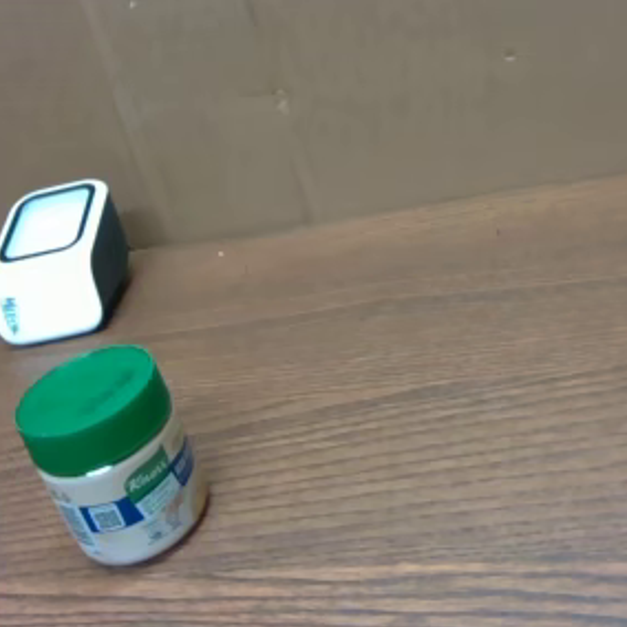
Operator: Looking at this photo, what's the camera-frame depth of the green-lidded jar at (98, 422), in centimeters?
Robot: ~30.2cm.
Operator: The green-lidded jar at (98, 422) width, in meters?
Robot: ~0.062m.
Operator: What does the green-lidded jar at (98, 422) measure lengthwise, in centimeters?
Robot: ~9.9cm.
